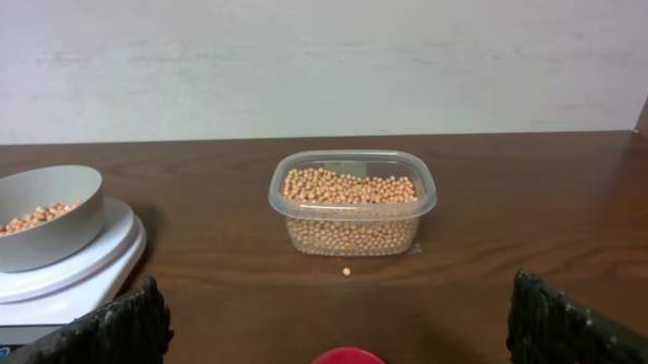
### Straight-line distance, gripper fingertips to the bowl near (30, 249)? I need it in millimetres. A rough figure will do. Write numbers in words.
two hundred ninety-two millimetres

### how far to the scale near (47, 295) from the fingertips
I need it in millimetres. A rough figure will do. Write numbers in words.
three hundred nine millimetres

